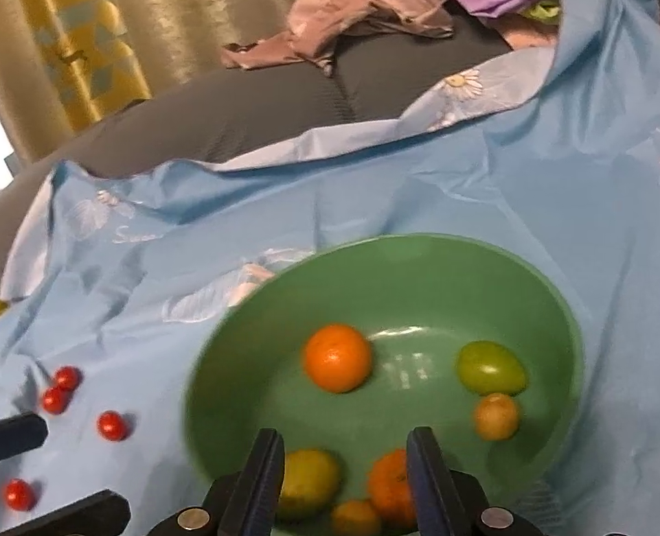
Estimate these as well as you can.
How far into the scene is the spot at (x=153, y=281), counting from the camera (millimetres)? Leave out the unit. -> 490
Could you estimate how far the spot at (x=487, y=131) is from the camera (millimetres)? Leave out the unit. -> 488
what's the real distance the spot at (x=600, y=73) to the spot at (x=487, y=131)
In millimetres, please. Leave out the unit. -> 214
